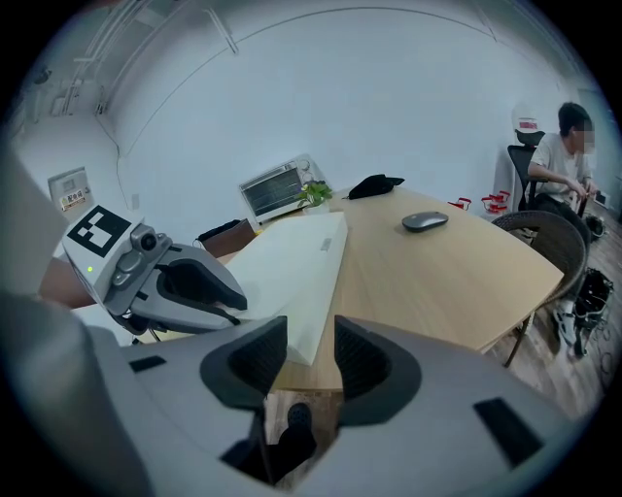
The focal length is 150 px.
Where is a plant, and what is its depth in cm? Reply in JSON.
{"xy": [316, 192], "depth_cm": 43.1}
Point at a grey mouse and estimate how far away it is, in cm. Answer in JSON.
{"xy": [422, 221], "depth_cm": 25.6}
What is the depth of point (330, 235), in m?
0.26
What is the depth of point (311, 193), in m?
0.43
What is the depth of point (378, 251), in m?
0.26
